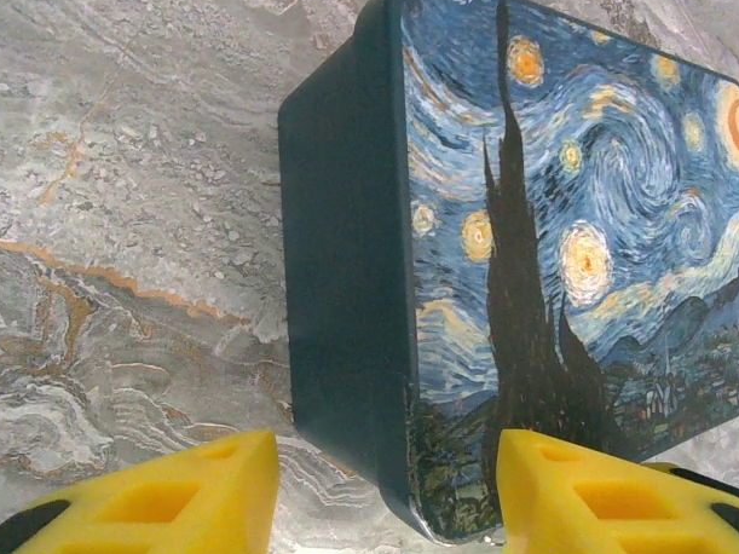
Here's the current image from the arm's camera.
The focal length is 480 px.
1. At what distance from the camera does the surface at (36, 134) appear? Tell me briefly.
Around 12.8 centimetres.
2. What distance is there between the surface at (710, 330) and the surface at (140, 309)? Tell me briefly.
The distance is about 18.8 centimetres.
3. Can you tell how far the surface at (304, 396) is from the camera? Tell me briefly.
I'd estimate 14.9 centimetres.
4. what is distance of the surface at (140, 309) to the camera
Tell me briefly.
The depth is 14.0 centimetres.
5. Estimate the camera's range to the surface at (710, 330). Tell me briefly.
16.2 centimetres, roughly.
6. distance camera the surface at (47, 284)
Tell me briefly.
It's 12.9 centimetres away.
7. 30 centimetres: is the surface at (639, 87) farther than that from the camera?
No.
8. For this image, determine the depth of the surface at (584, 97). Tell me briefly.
Depth: 12.8 centimetres.
